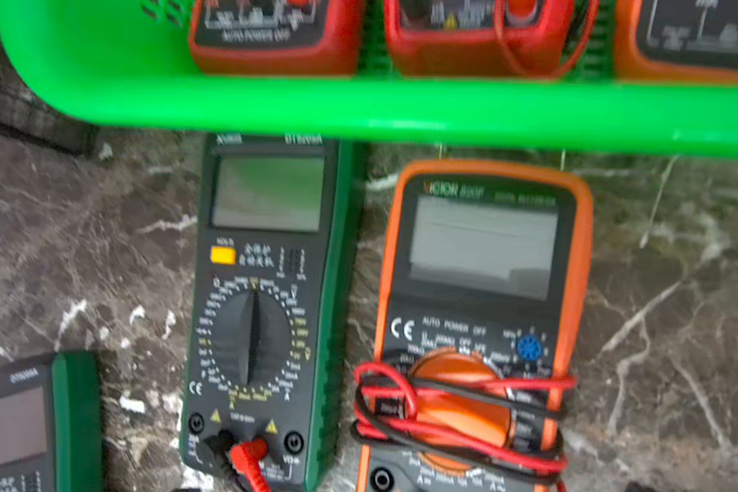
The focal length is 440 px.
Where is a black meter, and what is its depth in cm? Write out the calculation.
Pixel: (281, 187)
Endpoints: (194, 301), (344, 317)
Span in the image = sqrt((344 - 194)^2 + (317 - 301)^2) = 151 px
Real span ≈ 8.0 cm
Depth = focal length * real span / span in the image = 440 * 8.0 / 151 = 23.3 cm
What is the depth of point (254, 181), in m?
0.222
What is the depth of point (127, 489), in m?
0.261
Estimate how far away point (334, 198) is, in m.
0.210
